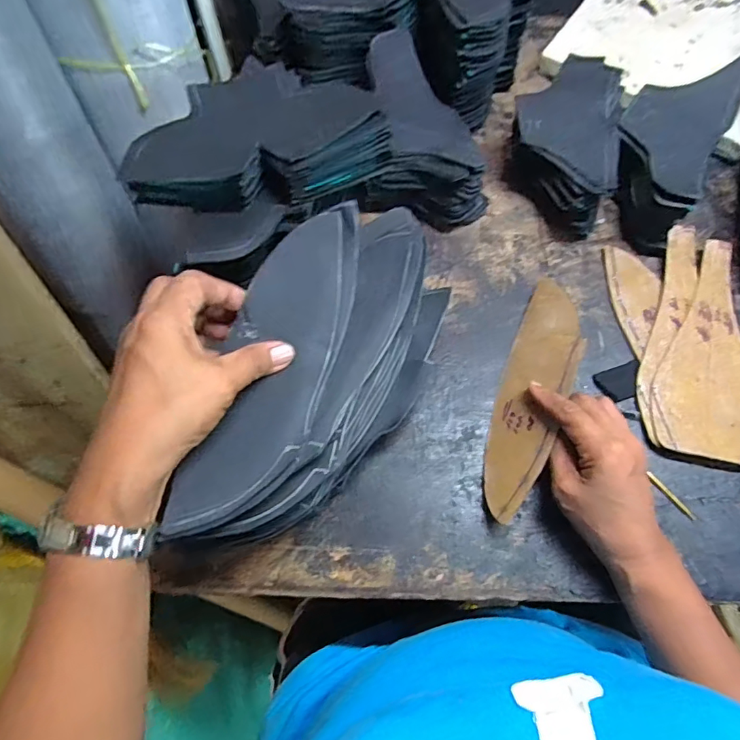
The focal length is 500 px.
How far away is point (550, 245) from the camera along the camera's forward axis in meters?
0.480

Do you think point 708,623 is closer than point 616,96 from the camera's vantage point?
Yes

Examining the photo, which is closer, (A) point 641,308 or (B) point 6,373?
(A) point 641,308

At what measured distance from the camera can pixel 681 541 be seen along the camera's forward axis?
0.354 meters

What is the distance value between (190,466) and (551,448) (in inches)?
9.68

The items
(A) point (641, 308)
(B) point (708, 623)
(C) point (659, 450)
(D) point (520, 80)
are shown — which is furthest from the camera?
(D) point (520, 80)

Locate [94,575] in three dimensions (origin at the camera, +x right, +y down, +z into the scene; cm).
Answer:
(-13.3, 10.4, 24.8)

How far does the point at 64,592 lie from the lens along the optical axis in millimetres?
243

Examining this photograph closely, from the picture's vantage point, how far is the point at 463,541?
0.368m

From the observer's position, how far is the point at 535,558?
0.358 metres

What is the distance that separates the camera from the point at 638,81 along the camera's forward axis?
0.533m

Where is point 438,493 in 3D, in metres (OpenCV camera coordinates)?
(0.057, 0.103, 0.387)

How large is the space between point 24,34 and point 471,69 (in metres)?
0.343

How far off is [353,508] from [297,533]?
47 mm

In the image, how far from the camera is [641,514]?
12.41 inches

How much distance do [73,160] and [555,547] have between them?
513 mm

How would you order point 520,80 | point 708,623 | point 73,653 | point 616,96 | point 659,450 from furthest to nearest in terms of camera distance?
point 520,80
point 616,96
point 659,450
point 708,623
point 73,653

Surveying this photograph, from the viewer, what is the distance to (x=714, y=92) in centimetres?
44.6

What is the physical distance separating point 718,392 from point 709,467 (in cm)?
6.6

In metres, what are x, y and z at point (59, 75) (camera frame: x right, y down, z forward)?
(-0.246, -0.229, 0.474)

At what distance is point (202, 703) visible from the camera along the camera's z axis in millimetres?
725

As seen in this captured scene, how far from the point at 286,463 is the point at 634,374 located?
299 mm

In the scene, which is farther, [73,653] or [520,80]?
[520,80]
